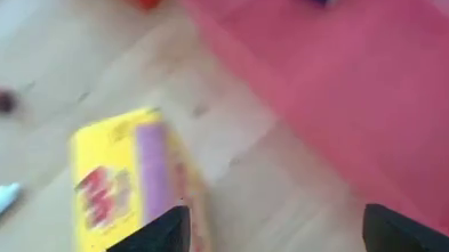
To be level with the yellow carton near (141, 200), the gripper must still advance 3.3 cm.
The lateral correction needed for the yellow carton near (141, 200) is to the left.
